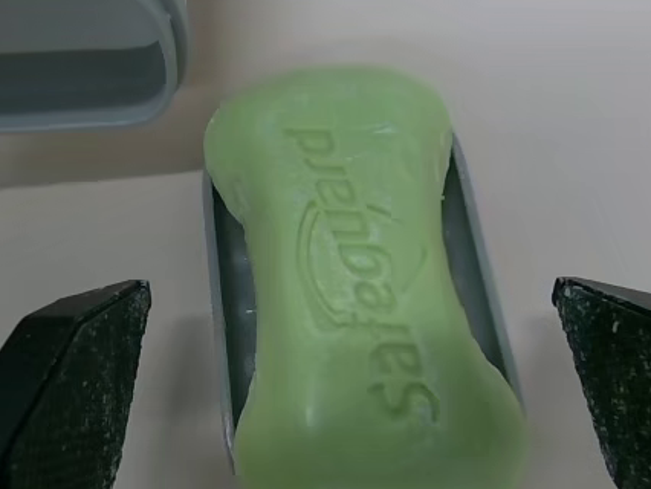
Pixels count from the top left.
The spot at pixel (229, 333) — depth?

12.4 cm

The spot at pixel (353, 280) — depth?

10.4 cm

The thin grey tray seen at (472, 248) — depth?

13.3 cm

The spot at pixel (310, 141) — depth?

11.6 cm

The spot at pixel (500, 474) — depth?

9.5 cm

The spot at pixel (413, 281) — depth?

10.4 cm

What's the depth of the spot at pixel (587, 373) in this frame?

9.3 cm

